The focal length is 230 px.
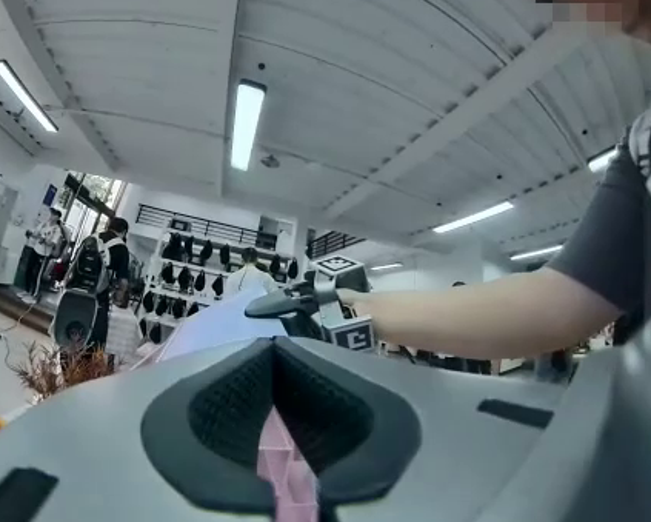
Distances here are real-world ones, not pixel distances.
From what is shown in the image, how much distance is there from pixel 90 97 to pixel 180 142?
1.239 meters

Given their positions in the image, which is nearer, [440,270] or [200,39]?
[200,39]

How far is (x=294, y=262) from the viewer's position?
10.835 feet

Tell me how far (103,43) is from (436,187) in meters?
3.979

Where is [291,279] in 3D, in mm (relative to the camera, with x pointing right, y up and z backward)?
(-475, -270, -3310)

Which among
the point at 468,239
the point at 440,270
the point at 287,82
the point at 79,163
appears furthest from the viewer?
the point at 440,270

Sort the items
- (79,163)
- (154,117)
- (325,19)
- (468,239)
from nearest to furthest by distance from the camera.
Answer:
(325,19) < (154,117) < (79,163) < (468,239)

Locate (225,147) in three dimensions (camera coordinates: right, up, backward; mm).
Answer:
(-1097, 1289, -2248)

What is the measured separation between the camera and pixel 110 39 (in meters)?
0.814

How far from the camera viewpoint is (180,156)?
2.577 meters

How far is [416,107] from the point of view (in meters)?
1.760

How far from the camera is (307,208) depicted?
400.3cm

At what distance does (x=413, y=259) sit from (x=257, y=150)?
4842 millimetres

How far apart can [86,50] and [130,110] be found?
0.848 metres

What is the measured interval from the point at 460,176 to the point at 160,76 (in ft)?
11.379

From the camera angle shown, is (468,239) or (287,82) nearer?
(287,82)

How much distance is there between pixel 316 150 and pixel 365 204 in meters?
1.501

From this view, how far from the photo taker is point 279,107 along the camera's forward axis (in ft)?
5.945

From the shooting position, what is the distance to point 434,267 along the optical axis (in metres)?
5.621

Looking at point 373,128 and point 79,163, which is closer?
point 373,128

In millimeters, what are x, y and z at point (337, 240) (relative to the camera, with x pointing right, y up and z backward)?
(333, 521, -6162)

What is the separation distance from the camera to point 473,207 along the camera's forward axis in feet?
11.264

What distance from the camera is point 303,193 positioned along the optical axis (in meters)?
3.554
